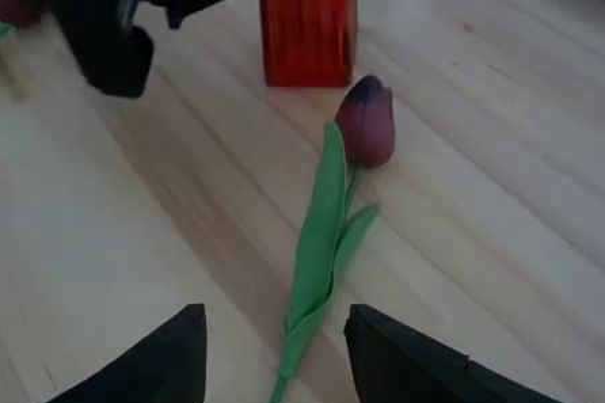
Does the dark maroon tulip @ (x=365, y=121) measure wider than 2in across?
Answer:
no
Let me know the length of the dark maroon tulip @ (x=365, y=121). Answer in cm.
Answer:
4.5
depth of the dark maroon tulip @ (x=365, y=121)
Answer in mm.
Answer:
217
